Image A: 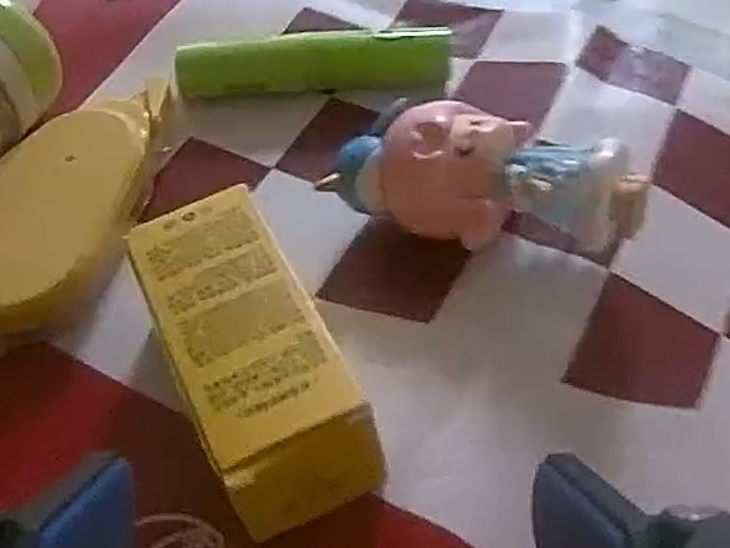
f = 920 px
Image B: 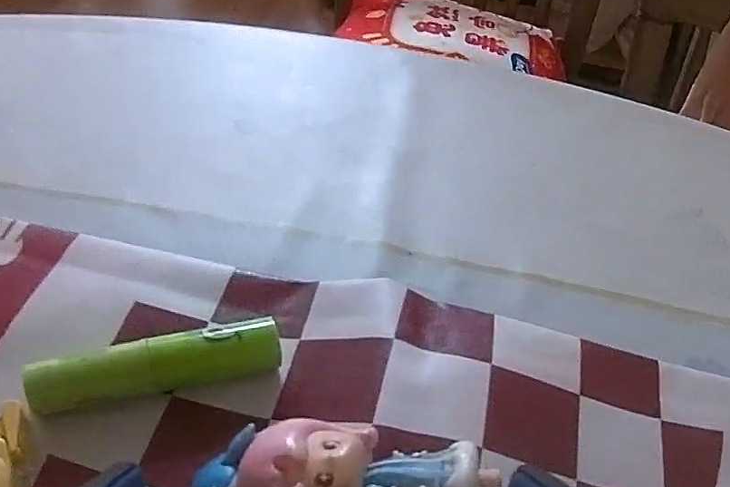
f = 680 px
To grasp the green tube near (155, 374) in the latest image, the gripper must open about 18 mm.
